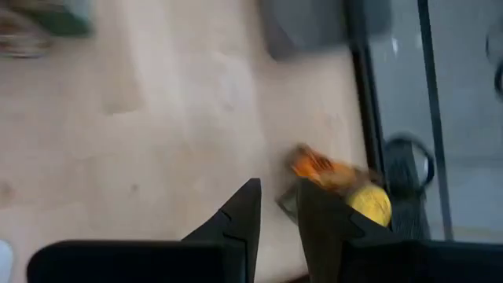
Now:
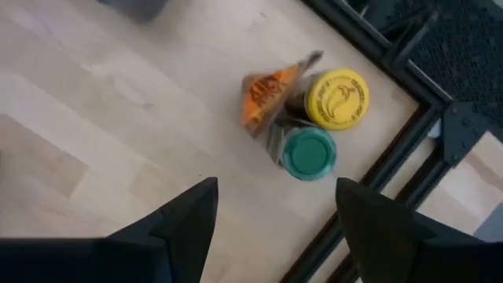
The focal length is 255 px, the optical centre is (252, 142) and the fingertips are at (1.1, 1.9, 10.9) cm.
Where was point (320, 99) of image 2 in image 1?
[358, 203]
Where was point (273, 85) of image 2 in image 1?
[328, 167]
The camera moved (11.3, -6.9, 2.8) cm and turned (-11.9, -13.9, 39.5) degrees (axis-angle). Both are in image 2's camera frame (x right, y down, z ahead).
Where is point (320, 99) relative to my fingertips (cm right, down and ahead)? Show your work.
Same point in image 1: (358, 203)
Lens distortion: small
Without the rotation = (358, 203) rotated by (11.9, 13.9, -39.5) degrees = (435, 42)
Shift in x = 435 - 320 = 115 px
Pixels from centre = 435 - 252 = 183 px
Depth = (focal length · move right - pixels from centre · move ahead) / shift = (255 · 11.3 - 183 · 2.8) / 115 = (2881.5 - 512.4) / 115 = 2369.1 / 115 = 20.6 cm
Right of the camera = (x - centre x) · depth / focal length = (320 - 252) · 20.6 / 255 = 5.5 cm
Down from the camera = (y - centre y) · depth / focal length = (99 - 142) · 20.6 / 255 = -3.5 cm
From the fingertips = (right, down, depth) - fingertips = (5.5, -3.5, 20.6) - (1.1, 1.9, 10.9) = (4.4, -5.4, 9.7) cm
Between the fingers? no
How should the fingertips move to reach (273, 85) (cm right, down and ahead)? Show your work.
Same point in image 1: (328, 167)
Lens distortion: small
Without the rotation = (328, 167) rotated by (11.9, 13.9, -39.5) degrees = (379, 33)
Shift in x = 379 - 273 = 106 px
Pixels from centre = 379 - 252 = 127 px
Depth = (focal length · move right - pixels from centre · move ahead) / shift = (255 · 11.3 - 127 · 2.8) / 106 = (2881.5 - 355.6) / 106 = 2525.9 / 106 = 23.8 cm
Right of the camera = (x - centre x) · depth / focal length = (273 - 252) · 23.8 / 255 = 2.0 cm
Down from the camera = (y - centre y) · depth / focal length = (85 - 142) · 23.8 / 255 = -5.3 cm
From the fingertips = (right, down, depth) - fingertips = (2.0, -5.3, 23.8) - (1.1, 1.9, 10.9) = (0.9, -7.2, 12.9) cm
Between the fingers? no
